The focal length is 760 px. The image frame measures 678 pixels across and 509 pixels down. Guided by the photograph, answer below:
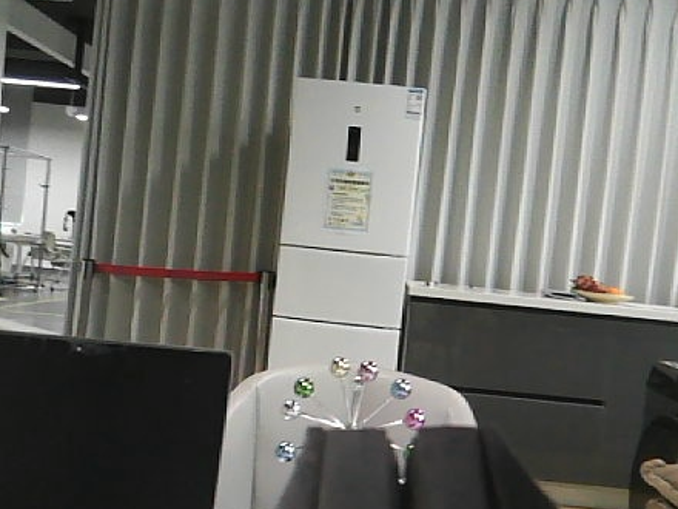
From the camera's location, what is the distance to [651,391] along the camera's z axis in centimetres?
225.8

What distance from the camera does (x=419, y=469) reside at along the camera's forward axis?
10.5cm

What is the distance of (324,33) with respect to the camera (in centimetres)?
417.3

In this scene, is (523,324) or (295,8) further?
(295,8)

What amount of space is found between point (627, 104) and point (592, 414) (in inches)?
66.45

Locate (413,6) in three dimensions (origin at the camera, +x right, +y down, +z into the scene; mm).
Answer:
(406, -1332, 4131)

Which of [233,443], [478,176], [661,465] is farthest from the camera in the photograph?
[478,176]

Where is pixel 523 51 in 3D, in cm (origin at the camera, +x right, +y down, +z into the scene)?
(99.2, -109.0, 407.4)

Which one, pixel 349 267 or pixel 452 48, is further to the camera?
pixel 452 48

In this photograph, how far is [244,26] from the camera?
4198mm

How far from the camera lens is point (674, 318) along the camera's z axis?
3.412m

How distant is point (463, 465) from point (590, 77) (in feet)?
13.976

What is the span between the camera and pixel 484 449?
4.20 inches

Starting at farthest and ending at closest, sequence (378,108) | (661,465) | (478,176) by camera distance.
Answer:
(478,176) > (378,108) > (661,465)

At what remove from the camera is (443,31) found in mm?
4119

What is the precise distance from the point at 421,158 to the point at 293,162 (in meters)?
0.802

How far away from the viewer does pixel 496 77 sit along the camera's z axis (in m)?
4.093

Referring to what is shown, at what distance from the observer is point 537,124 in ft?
13.340

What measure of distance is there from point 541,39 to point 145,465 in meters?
3.727

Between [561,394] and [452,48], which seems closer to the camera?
[561,394]

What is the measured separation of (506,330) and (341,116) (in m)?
1.233

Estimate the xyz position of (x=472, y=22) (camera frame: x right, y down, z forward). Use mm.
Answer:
(720, -1248, 4103)

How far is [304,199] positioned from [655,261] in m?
1.966
